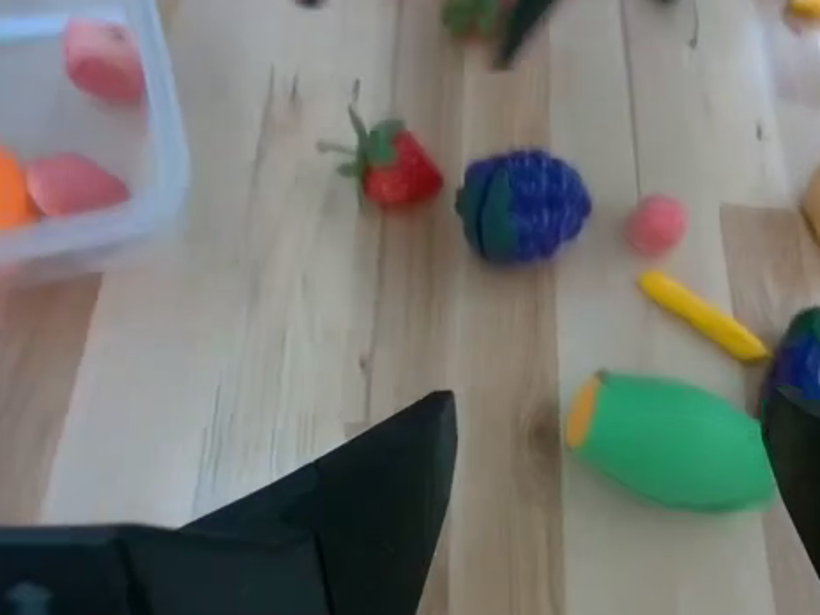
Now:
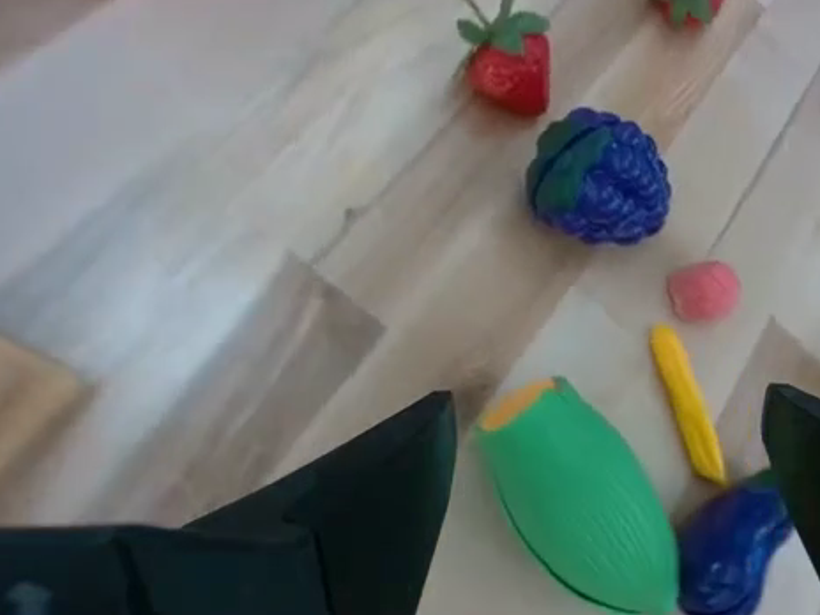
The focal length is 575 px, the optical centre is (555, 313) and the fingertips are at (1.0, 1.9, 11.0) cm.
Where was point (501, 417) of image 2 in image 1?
[578, 431]
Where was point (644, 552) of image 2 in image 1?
[738, 450]
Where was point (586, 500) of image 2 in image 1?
[679, 443]
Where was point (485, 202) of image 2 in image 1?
[451, 281]
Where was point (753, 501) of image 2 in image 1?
[800, 353]
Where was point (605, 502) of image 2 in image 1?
[693, 435]
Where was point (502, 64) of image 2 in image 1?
[391, 175]
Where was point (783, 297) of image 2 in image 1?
[717, 182]
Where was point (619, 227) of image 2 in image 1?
[561, 230]
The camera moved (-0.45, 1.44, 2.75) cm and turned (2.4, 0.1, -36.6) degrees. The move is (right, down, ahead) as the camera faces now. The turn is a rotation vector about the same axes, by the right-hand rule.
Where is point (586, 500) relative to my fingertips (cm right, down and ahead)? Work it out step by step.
Match in image 1: (679, 443)
Lens distortion: small
Without the rotation = (679, 443) rotated by (-2.4, -0.1, 36.6) degrees = (569, 516)
Parallax in x = 569 - 586 = -17 px
Pixels from centre = 569 - 555 = 14 px
Depth = (focal length * move right - pixels from centre * move ahead) / parallax = (575 * (-0.45) - 14 * 2.75) / (-17) = (-258.75 - 38.5) / (-17) = -297.25 / (-17) = 17.5 cm
Right of the camera = (x - centre x) * depth / focal length = (586 - 555) * 17.5 / 575 = 0.9 cm
Down from the camera = (y - centre y) * depth / focal length = (500 - 313) * 17.5 / 575 = 5.7 cm
Offset = (right, down, depth) - fingertips = (0.9, 5.7, 17.5) - (1.0, 1.9, 11.0) = (-0.1, 3.8, 6.5) cm
Between the fingers? no
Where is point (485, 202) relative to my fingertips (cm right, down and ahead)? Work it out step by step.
Match in image 1: (451, 281)
Lens distortion: small
Without the rotation = (451, 281) rotated by (-2.4, -0.1, 36.6) degrees = (482, 248)
Parallax in y = 248 - 202 = 46 px
Pixels from centre = 248 - 313 = -65 px
Depth = (focal length * move down - pixels from centre * move ahead) / parallax = (575 * 1.44 - (-65) * 2.75) / 46 = (828 - (-178.75)) / 46 = 1006.75 / 46 = 21.9 cm
Right of the camera = (x - centre x) * depth / focal length = (485 - 555) * 21.9 / 575 = -2.7 cm
Down from the camera = (y - centre y) * depth / focal length = (202 - 313) * 21.9 / 575 = -4.2 cm
Offset = (right, down, depth) - fingertips = (-2.7, -4.2, 21.9) - (1.0, 1.9, 11.0) = (-3.7, -6.1, 10.9) cm
Between the fingers? no
